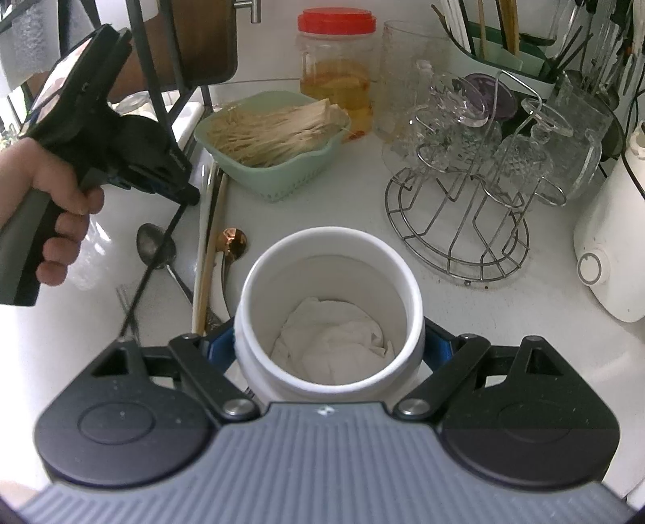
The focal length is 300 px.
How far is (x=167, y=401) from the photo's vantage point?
0.169 feet

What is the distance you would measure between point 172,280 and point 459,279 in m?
0.265

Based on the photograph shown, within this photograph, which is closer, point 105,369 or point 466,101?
point 105,369

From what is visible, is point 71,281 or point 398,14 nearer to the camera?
point 71,281

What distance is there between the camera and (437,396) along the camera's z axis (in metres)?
0.059

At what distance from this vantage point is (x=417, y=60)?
279 mm

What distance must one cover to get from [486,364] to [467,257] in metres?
0.206

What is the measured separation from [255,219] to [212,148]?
84 mm

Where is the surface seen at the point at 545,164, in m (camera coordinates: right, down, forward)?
(0.220, -0.087, 0.231)

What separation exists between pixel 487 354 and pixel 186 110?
0.489m

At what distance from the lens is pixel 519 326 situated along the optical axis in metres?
0.226

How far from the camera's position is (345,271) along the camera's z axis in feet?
0.435

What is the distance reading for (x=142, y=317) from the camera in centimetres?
22.3

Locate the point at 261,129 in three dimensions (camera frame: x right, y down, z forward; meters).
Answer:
(-0.066, -0.122, 0.277)

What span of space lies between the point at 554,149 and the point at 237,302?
1.106 feet

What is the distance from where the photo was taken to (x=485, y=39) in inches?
10.51

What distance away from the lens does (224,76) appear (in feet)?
1.004

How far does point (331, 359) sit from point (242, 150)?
231 millimetres

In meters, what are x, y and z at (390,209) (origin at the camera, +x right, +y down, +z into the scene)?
(0.065, -0.042, 0.300)

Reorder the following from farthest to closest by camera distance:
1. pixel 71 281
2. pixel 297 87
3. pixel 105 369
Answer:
pixel 297 87, pixel 71 281, pixel 105 369

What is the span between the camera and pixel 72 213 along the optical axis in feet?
0.533

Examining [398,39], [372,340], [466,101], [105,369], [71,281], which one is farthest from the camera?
[398,39]
